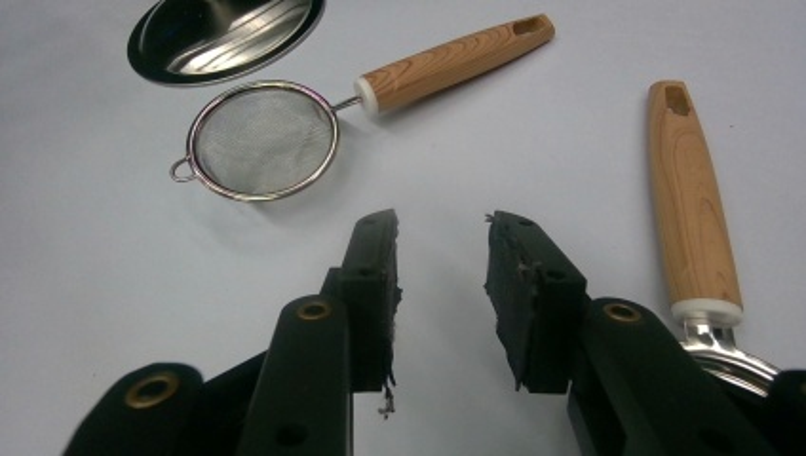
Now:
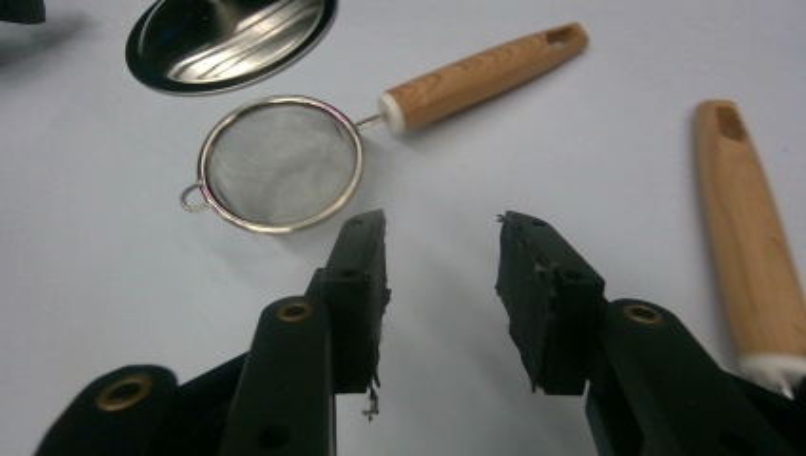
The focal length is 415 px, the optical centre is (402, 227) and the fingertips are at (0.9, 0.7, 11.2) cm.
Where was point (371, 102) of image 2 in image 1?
[349, 88]
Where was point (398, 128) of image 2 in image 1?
[372, 110]
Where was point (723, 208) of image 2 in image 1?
[666, 176]
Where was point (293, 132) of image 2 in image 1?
[277, 114]
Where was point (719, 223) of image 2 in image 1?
[662, 190]
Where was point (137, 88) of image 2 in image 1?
[137, 81]
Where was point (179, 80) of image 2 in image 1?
[176, 73]
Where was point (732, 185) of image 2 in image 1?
[675, 155]
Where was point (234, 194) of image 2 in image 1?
[221, 170]
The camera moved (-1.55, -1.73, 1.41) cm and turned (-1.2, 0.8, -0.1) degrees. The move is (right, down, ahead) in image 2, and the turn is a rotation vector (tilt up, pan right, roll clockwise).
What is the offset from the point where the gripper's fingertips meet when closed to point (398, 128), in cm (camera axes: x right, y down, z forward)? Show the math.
Same point in image 1: (372, 110)
Lens distortion: small
Corrected for the turn = (372, 110) rotated by (1.2, -0.8, 0.1) degrees = (366, 100)
Parallax in x = 366 - 398 = -32 px
Pixels from centre = 366 - 402 = -36 px
Depth = (focal length * move right - pixels from centre * move ahead) / parallax = (415 * (-1.55) - (-36) * 1.41) / (-32) = (-643.25 - (-50.76)) / (-32) = -592.49 / (-32) = 18.5 cm
Right of the camera = (x - centre x) * depth / focal length = (398 - 402) * 18.5 / 415 = -0.2 cm
Down from the camera = (y - centre y) * depth / focal length = (128 - 227) * 18.5 / 415 = -4.4 cm
Offset = (right, down, depth) - fingertips = (-0.2, -4.4, 18.5) - (0.9, 0.7, 11.2) = (-1.1, -5.1, 7.3) cm
Between the fingers? no
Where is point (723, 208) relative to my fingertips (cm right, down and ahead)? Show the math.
Same point in image 1: (666, 176)
Lens distortion: small
Corrected for the turn = (666, 176) rotated by (1.2, -0.8, 0.1) degrees = (659, 168)
Parallax in x = 659 - 723 = -64 px
Pixels from centre = 659 - 402 = 257 px
Depth = (focal length * move right - pixels from centre * move ahead) / parallax = (415 * (-1.55) - 257 * 1.41) / (-64) = (-643.25 - 362.37) / (-64) = -1005.62 / (-64) = 15.7 cm
Right of the camera = (x - centre x) * depth / focal length = (723 - 402) * 15.7 / 415 = 12.1 cm
Down from the camera = (y - centre y) * depth / focal length = (208 - 227) * 15.7 / 415 = -0.7 cm
Offset = (right, down, depth) - fingertips = (12.1, -0.7, 15.7) - (0.9, 0.7, 11.2) = (11.2, -1.4, 4.5) cm
Between the fingers? no
